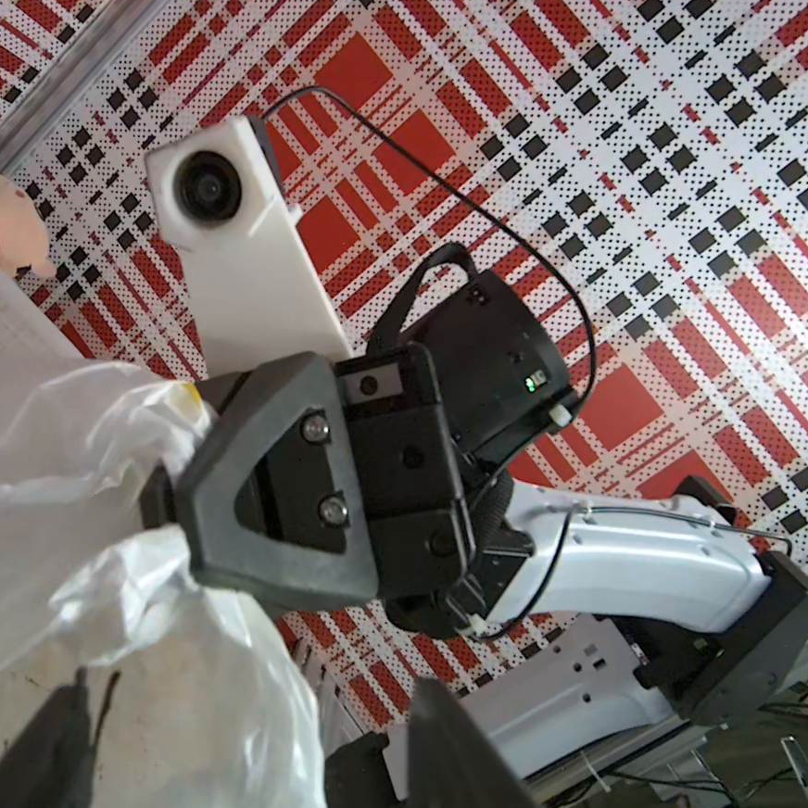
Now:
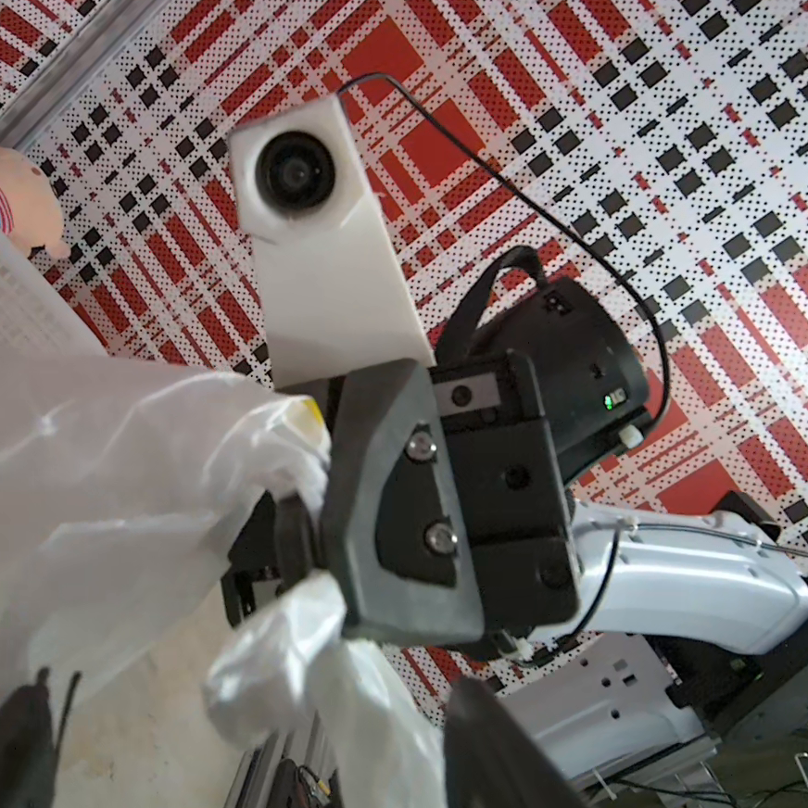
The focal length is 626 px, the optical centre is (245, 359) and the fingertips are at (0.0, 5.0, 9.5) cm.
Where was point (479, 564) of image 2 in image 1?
[376, 535]
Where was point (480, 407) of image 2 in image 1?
[386, 395]
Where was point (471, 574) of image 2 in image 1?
[365, 543]
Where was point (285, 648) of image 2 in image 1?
[122, 581]
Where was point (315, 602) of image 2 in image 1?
[156, 547]
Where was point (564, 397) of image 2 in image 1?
[487, 383]
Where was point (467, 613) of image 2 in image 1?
[356, 577]
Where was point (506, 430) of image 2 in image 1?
[402, 414]
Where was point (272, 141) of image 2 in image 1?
[186, 160]
